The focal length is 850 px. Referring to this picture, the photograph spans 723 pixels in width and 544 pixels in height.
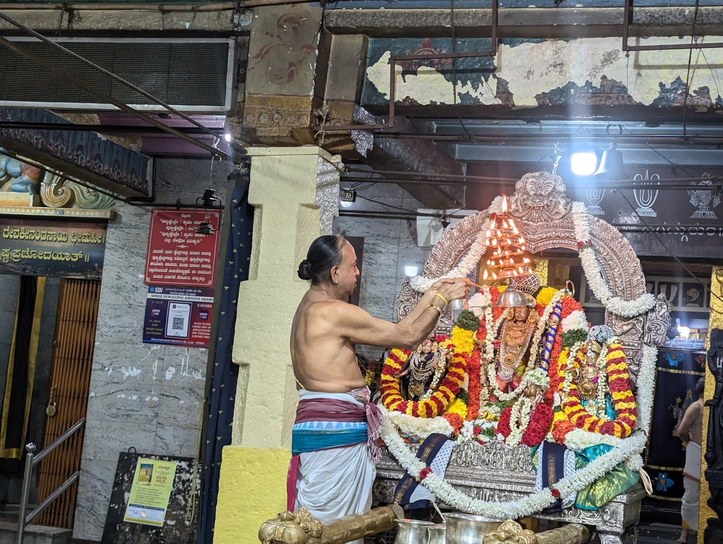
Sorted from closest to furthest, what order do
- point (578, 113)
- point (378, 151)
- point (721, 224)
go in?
point (578, 113) < point (378, 151) < point (721, 224)

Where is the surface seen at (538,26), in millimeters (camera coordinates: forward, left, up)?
(5648, -1185, 1640)

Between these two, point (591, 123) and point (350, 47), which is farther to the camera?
point (591, 123)

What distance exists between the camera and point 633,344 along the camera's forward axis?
6082 millimetres

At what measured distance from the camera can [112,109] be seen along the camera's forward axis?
6.30 metres

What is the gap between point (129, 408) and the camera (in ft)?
30.5

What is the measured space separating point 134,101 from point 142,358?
3.80m

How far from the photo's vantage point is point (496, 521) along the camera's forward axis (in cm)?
356

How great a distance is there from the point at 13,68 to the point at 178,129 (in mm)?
1578

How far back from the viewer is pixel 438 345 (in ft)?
21.7

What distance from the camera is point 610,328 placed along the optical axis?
6.14 m

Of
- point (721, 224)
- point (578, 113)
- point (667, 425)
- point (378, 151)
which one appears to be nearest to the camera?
point (578, 113)

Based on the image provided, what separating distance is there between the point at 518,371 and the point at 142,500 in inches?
177

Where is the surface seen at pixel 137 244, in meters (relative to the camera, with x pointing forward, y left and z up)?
(9.55, 2.54, 0.32)

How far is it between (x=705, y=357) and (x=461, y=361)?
4.75 m

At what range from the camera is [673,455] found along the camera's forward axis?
1117 cm

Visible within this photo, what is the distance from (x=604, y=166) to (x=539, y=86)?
1.80 m

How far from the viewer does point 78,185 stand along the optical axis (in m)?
9.57

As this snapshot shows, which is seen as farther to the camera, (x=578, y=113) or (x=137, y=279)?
(x=137, y=279)

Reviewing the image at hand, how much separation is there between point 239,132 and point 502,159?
4034 mm

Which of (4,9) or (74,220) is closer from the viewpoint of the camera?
(4,9)

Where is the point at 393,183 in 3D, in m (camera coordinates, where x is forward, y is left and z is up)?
(9.15, -0.34, 0.96)

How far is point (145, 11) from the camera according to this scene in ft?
20.9
